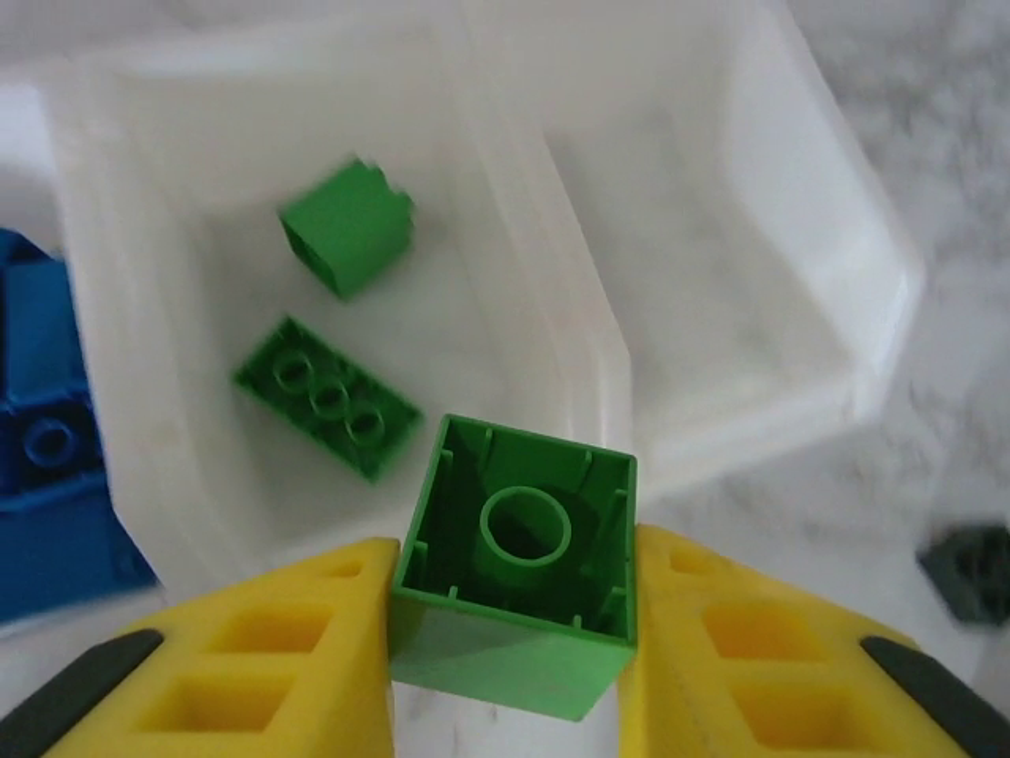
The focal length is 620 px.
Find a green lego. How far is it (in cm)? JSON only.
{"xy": [553, 509], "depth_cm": 9.1}
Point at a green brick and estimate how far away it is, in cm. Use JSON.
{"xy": [349, 228], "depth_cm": 22.8}
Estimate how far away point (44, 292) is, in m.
0.208
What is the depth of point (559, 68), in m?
0.249
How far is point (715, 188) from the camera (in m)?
0.284
